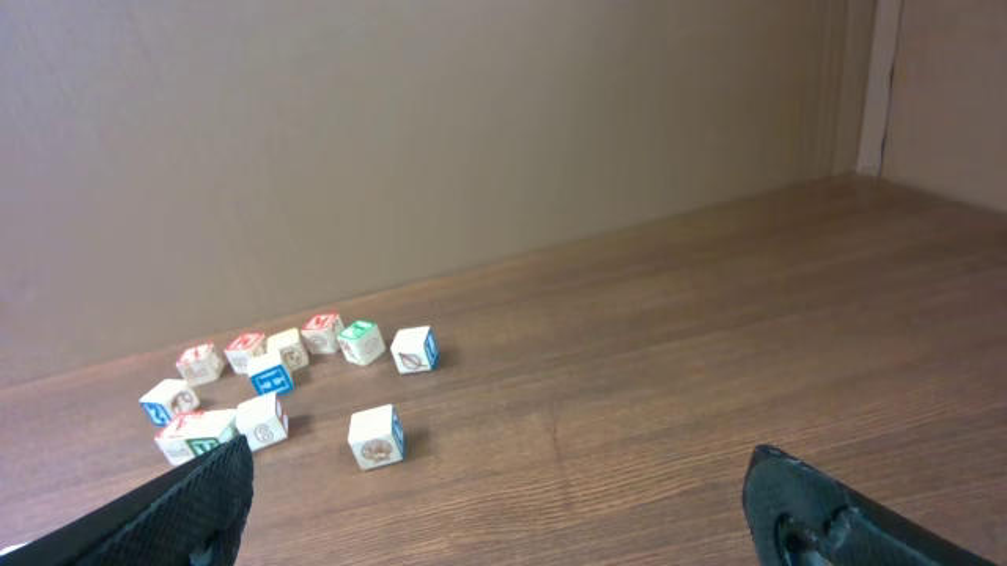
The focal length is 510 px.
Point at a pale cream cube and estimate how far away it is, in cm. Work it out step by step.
Position in the image: (375, 439)
Edges: (369, 411), (382, 464)
Size in the image = √((382 − 369)² + (464 − 411)²) = 55 px
Real size ≈ 3.8 cm
Distance from the camera = focal length × real size / size in the image = 510 × 3.8 / 55 = 35.2 cm
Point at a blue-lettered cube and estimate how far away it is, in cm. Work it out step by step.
Position in the image: (414, 345)
Edges: (393, 353), (436, 347)
Size in the image = √((436 − 393)² + (353 − 347)²) = 43 px
Real size ≈ 3.8 cm
Distance from the camera = focal length × real size / size in the image = 510 × 3.8 / 43 = 45.1 cm
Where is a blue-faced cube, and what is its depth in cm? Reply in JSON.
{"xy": [169, 400], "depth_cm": 45.4}
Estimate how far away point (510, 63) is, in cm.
54.4
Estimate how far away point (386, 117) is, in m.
0.548
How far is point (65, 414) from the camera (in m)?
0.523
